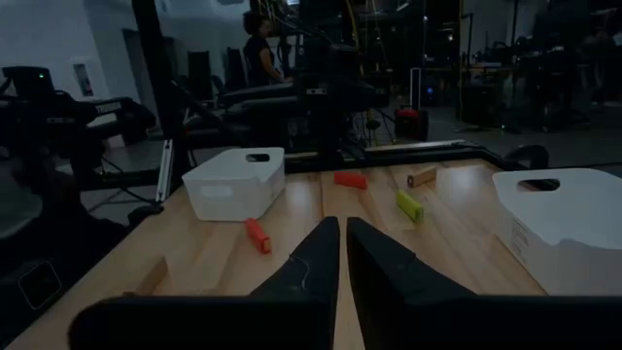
Q: The yellow-green block within 20 inches of the fingers' ends? Reply YES or NO.
A: YES.
